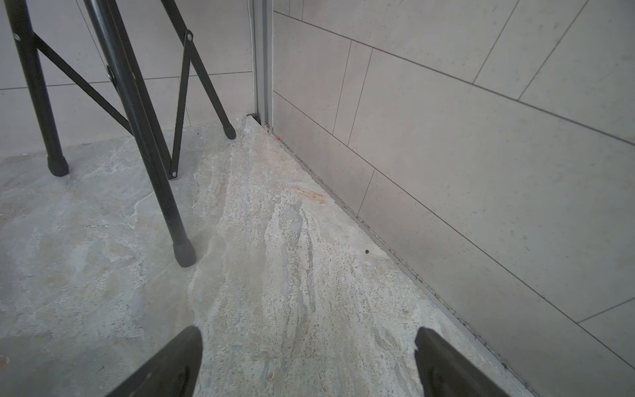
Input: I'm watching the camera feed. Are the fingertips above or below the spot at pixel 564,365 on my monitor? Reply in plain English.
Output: In the picture, the fingertips are above the spot at pixel 564,365.
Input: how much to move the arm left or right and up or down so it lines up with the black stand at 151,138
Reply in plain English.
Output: 0.130 meters left and 0.055 meters up in the gripper's own frame.
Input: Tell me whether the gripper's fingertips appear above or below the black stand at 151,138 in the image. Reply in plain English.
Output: The gripper's fingertips appear below the black stand at 151,138 in the image.
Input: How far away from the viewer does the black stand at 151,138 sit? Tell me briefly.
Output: The depth is 0.183 meters.
